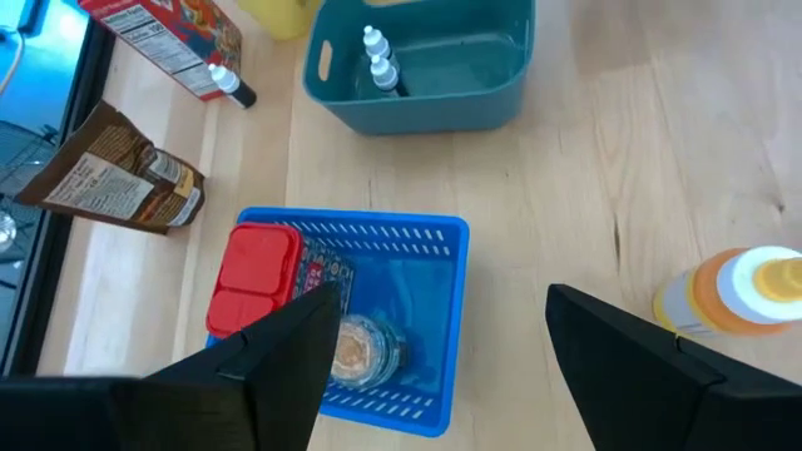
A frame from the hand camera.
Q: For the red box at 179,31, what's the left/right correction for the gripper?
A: Left by 19 cm
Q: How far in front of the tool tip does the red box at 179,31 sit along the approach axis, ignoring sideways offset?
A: 26 cm
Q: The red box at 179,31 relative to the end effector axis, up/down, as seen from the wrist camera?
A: Up by 9 cm
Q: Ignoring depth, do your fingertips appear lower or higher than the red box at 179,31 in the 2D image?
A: Lower
